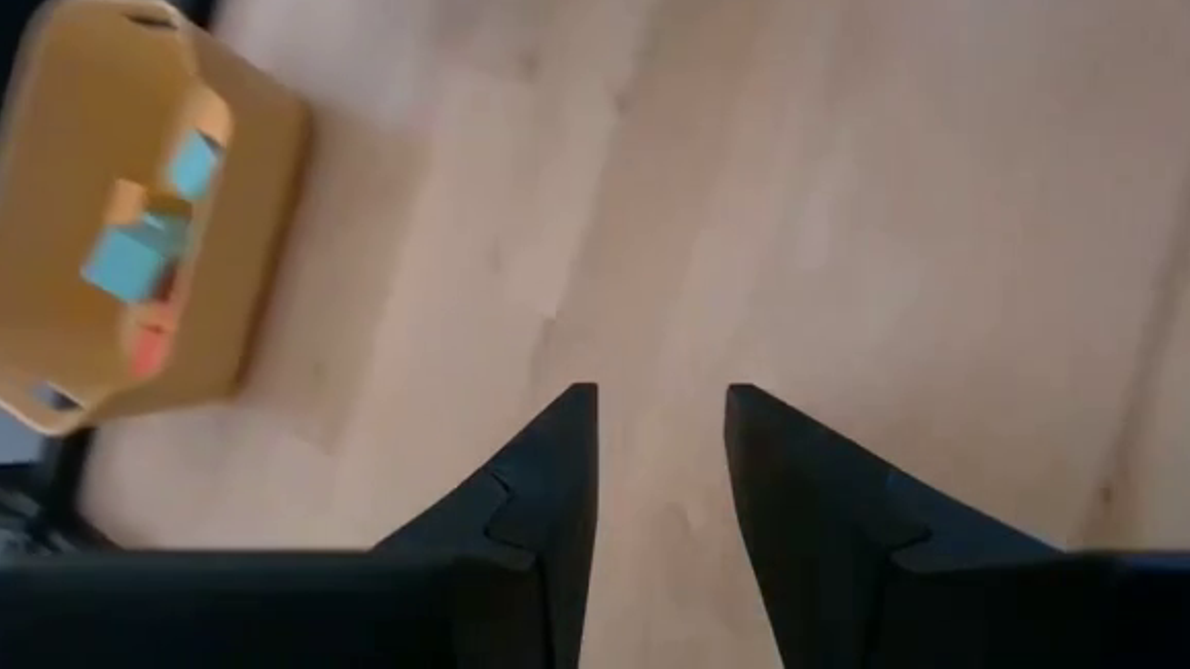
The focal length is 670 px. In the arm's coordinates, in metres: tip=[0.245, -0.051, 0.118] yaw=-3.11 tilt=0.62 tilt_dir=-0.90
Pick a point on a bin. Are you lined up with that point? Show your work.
Bin: at (128, 79)
Going straight down, the gripper lands at: (777, 408)
Offset right in the image ~ -0.350 m
Offset up in the image ~ 0.184 m
Image right, in the arm's axes = (cos(yaw), sin(yaw)) = (cos(-3.11), sin(-3.11)) = (-1.000, -0.032)
Image up, in the arm's axes = (-sin(yaw), cos(yaw)) = (0.032, -1.000)
Move = offset right * image right + offset up * image up = -0.350 * (-1.000, -0.032) + 0.184 * (0.032, -1.000) = (0.356, -0.173) m
Goal = tip + move = (0.245, -0.051) + (0.356, -0.173) = (0.601, -0.224) m
Length of the move = sqrt(0.356**2 + (-0.173)**2) = 0.396 m
Lined up (within 0.02 m)? 0.396 >= 0.02, so no
